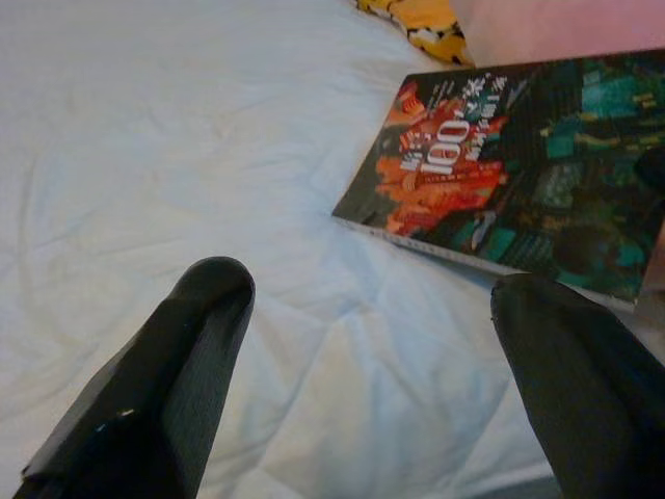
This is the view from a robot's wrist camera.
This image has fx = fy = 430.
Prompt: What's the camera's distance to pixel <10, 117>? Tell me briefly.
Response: Pixel <10, 117> lies at roughly 436 mm from the camera.

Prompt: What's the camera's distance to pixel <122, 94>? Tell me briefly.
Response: Pixel <122, 94> lies at roughly 468 mm from the camera.

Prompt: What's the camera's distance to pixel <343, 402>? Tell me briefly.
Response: Pixel <343, 402> lies at roughly 239 mm from the camera.

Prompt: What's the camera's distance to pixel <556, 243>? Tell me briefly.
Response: Pixel <556, 243> lies at roughly 233 mm from the camera.

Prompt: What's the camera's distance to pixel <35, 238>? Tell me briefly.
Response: Pixel <35, 238> lies at roughly 308 mm from the camera.

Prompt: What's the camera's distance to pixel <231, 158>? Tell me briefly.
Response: Pixel <231, 158> lies at roughly 374 mm from the camera.

